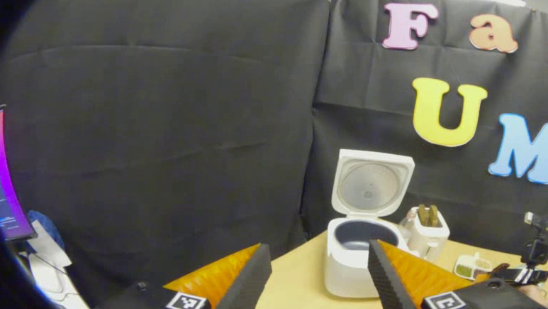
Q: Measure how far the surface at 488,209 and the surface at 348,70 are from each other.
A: 109.7 cm
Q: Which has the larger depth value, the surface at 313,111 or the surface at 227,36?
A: the surface at 313,111
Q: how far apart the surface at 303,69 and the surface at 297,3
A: 43.5 cm
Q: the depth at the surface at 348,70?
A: 109.6 cm
